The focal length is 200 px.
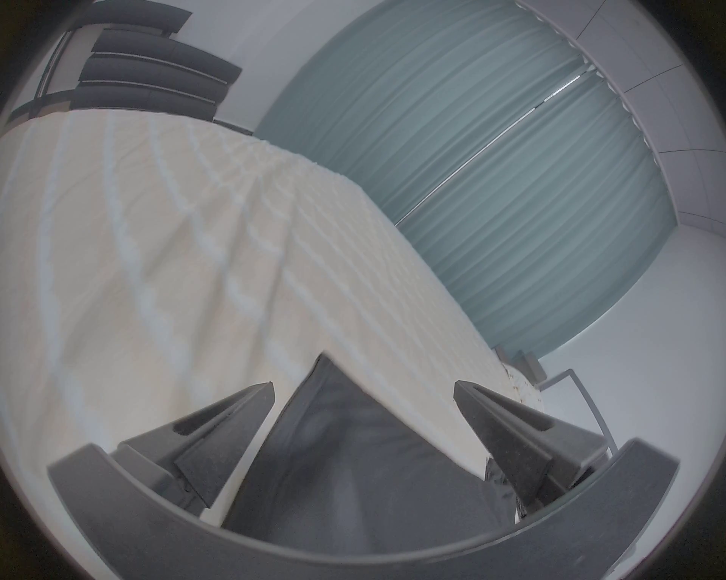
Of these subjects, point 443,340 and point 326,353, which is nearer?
point 326,353

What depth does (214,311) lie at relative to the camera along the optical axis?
13.3 centimetres

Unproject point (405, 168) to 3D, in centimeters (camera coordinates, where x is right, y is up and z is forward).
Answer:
(29.2, 82.1, 117.5)

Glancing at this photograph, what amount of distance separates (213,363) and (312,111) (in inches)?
73.38

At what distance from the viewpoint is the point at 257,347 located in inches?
5.70

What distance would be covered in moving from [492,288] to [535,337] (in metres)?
0.664

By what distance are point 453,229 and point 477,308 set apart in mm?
619

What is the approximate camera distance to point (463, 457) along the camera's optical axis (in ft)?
0.795

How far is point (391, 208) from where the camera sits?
1.299 meters

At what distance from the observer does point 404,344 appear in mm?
327

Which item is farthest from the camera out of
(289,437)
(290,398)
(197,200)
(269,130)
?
(269,130)

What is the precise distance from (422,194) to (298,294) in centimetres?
127.2

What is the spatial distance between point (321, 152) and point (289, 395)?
166.4 centimetres

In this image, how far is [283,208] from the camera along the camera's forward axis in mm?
306

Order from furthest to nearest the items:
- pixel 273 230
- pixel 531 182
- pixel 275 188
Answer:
pixel 531 182, pixel 275 188, pixel 273 230

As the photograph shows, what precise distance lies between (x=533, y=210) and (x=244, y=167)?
155.8 cm

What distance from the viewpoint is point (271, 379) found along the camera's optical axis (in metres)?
0.139

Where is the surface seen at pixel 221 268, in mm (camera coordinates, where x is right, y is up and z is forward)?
(-130, 20, 157)

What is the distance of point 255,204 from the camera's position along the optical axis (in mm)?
253

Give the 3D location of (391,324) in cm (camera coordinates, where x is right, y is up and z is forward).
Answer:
(5.0, -6.0, 33.7)

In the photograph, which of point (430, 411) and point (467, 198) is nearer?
point (430, 411)

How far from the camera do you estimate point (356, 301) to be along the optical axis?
0.302 m

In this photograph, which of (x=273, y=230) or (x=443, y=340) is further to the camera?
(x=443, y=340)
